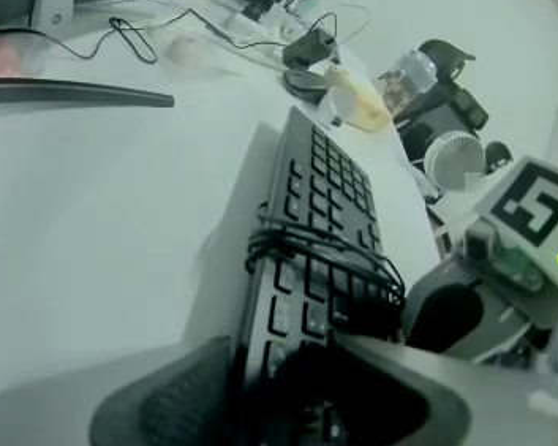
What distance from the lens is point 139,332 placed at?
0.095 meters

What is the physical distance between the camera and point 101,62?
152 millimetres

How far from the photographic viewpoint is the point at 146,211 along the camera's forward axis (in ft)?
0.410

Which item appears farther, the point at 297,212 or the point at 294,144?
the point at 294,144

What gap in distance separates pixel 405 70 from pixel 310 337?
510mm

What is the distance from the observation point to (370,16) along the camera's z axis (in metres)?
1.290

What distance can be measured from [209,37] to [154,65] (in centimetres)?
14.9

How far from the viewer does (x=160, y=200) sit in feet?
0.437

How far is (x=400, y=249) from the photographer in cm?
28.2

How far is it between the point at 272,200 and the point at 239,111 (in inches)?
5.50

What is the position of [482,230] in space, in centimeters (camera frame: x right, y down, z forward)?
(14.6, 0.5, 14.0)

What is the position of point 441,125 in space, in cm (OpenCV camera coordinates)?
(116.0, -69.2, 143.4)

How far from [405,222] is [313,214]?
9.97 inches

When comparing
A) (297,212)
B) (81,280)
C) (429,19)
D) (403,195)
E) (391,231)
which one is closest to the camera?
(81,280)

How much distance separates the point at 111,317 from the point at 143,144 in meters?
0.109

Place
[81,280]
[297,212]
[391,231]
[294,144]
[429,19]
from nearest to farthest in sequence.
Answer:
[81,280], [297,212], [294,144], [391,231], [429,19]

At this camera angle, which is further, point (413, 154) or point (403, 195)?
point (413, 154)

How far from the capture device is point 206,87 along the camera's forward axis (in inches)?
8.40

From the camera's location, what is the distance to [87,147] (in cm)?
11.8

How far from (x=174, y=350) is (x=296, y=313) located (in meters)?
0.061

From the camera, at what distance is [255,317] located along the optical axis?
0.336 feet

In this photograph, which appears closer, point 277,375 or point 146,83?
point 277,375

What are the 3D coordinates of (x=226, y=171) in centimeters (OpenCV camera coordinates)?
(-4.0, -3.9, 17.6)
